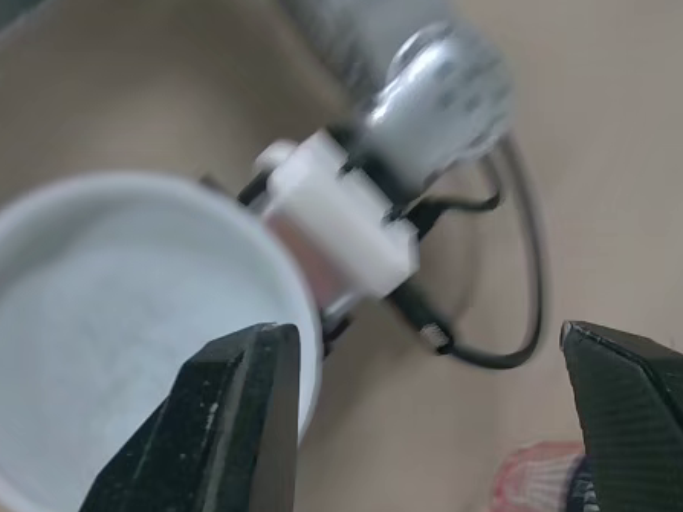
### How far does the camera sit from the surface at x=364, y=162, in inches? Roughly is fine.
9 inches from the camera.

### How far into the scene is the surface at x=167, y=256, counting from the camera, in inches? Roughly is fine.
The surface at x=167, y=256 sits about 5 inches away.

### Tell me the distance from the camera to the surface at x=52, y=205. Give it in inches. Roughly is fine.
About 5 inches.

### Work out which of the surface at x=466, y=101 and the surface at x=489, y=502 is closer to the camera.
That would be the surface at x=466, y=101.

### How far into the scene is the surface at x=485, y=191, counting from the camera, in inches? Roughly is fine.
It's 13 inches away.

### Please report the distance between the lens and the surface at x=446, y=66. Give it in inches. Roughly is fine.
That's 9 inches.

